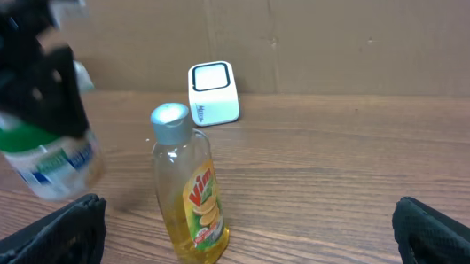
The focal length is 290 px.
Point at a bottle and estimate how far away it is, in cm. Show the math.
Location: (184, 174)
Edges: (156, 191), (214, 178)
Apparent span = sqrt((214 - 156)^2 + (191 - 178)^2) = 59 px
Real span ≈ 5.1 cm
Distance = focal length * real span / apparent span = 290 * 5.1 / 59 = 25.1 cm
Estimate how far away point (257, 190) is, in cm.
37.3
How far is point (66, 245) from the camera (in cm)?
7.6
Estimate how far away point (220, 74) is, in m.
0.57
